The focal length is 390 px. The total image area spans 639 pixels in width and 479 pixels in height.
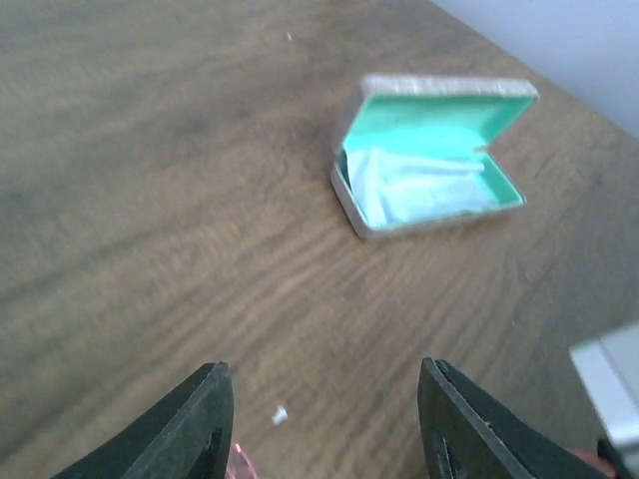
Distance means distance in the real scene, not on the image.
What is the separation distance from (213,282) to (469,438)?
0.185 meters

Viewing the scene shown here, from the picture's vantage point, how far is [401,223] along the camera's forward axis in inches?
10.82

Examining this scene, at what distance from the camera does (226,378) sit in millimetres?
91

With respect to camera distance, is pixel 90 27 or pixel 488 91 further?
pixel 90 27

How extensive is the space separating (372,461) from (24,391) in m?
0.165

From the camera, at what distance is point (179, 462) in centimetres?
6.4

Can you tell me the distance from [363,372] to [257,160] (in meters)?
0.171

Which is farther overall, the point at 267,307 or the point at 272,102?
the point at 272,102

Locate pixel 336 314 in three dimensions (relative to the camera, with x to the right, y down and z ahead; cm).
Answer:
(0.8, 4.4, 23.7)

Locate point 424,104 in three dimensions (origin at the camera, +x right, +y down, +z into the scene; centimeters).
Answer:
(7.3, -9.9, 27.9)

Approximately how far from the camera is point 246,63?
366mm

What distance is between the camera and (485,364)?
0.245m

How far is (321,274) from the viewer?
251mm

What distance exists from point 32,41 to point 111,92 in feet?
0.265

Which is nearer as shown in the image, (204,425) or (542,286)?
(204,425)

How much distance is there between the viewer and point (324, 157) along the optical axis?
31.8 centimetres

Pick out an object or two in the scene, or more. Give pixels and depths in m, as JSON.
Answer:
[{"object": "pale cloth", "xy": [419, 189], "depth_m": 0.314}, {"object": "sunglasses", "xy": [240, 464], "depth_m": 0.178}]

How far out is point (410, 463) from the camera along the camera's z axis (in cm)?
19.9
